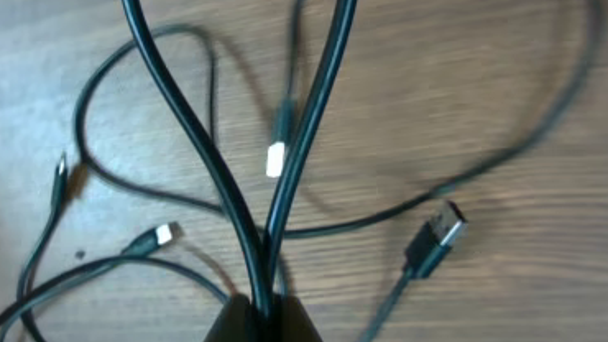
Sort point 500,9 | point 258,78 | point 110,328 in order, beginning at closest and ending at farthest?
point 500,9 < point 258,78 < point 110,328

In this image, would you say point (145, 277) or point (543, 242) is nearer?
point (543, 242)

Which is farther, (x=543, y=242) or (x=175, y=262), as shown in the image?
(x=175, y=262)

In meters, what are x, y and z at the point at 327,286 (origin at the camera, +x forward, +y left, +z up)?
(0.234, -0.010, -0.049)

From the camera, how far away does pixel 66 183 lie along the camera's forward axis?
26.0cm

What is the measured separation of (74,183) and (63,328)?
0.239 feet

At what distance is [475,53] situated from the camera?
0.215 metres

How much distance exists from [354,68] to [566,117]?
0.275 ft

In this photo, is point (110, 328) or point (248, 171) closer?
point (248, 171)

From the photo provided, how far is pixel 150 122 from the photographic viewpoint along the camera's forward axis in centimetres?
24.8

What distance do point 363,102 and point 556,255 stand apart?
9.4 centimetres

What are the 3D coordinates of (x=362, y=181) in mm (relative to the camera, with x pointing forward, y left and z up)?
(228, -24, -4)

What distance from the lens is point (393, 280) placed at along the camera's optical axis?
22.8cm

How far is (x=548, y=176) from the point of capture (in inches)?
8.37

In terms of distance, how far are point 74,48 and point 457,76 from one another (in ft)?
0.598

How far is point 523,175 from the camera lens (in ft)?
0.704

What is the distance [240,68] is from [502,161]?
11.6 cm

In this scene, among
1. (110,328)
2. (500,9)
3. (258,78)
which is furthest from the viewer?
(110,328)

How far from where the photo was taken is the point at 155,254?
0.825ft

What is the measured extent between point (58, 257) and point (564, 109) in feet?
0.785

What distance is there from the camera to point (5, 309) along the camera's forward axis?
273 millimetres

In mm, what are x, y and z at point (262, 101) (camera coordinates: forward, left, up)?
(236, 19, 31)

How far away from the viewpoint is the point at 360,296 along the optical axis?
23.1 centimetres
